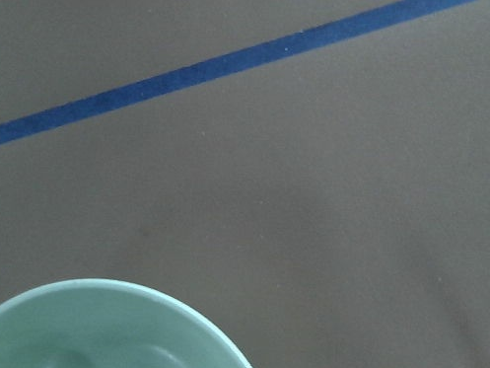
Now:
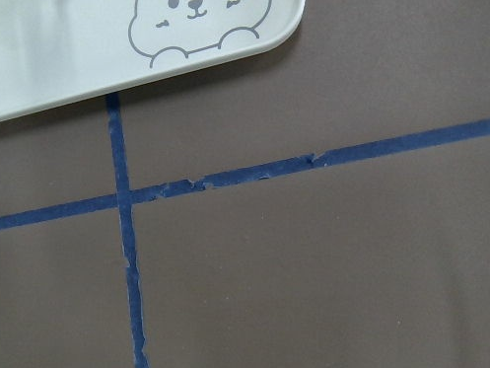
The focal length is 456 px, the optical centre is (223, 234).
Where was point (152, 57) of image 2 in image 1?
out of view
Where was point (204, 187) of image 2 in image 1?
out of view
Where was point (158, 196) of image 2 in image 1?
out of view
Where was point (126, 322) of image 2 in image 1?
out of view
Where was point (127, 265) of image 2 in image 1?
out of view
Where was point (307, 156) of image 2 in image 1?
out of view
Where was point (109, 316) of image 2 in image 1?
out of view
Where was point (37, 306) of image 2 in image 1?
[418, 154]
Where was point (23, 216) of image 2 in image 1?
[363, 17]
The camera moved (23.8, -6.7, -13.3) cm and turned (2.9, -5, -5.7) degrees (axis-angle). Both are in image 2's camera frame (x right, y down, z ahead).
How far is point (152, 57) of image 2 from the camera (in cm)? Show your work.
Same point in image 1: out of view, so can't triangulate
Estimated depth ≈ 32.3 cm
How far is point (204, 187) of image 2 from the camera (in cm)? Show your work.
Same point in image 1: out of view, so can't triangulate
Estimated depth ≈ 30.7 cm
